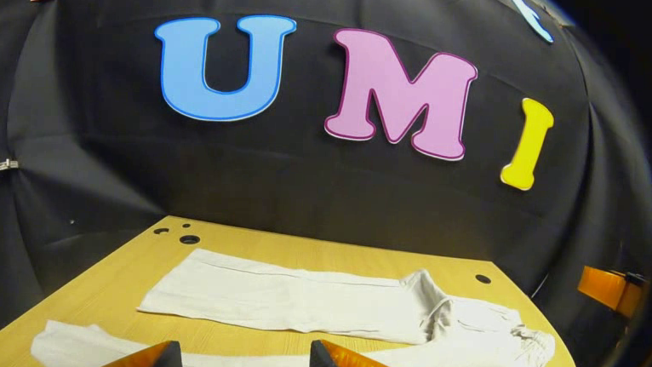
[request] What distance is the spot at 87,125 from the camera at? A rough figure will do.
[reply] Roughly 52cm
[request] is the spot at 438,319 behind the spot at 83,95 depth-wise
[reply] No
[request] Is the spot at 411,141 less than 120cm out from the lens?
[reply] Yes
[request] Checking: how far is the spot at 438,319 from the spot at 319,282? A rough figure will do.
[reply] Roughly 25cm
[request] Does the gap between the lens and the spot at 420,328 exceed 30cm?
[reply] Yes
[request] Could you tell me how far apart the spot at 87,125 and the spot at 83,95 really are? A rough figure will do.
[reply] Roughly 10cm
[request] Given 90cm, is the spot at 426,293 nearer the camera than that?
[reply] Yes
[request] Estimate depth: the spot at 319,282. A rough figure will do.
[reply] Roughly 50cm
